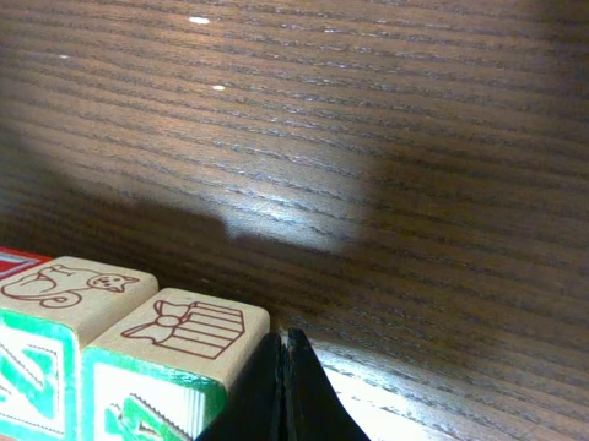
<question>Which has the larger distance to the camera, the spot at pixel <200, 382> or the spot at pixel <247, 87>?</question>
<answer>spot at pixel <247, 87></answer>
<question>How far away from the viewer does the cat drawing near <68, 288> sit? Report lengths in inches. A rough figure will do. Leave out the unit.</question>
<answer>4</answer>
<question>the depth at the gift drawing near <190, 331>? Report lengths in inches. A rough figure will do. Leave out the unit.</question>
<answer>3</answer>
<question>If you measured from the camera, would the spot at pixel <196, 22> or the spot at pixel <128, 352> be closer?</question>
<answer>spot at pixel <128, 352></answer>
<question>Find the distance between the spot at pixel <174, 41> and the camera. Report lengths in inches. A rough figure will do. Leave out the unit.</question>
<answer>4</answer>
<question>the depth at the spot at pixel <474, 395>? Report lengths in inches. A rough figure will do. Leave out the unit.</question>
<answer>4</answer>
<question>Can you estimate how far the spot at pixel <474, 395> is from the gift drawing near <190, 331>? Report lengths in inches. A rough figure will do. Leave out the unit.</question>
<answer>3</answer>
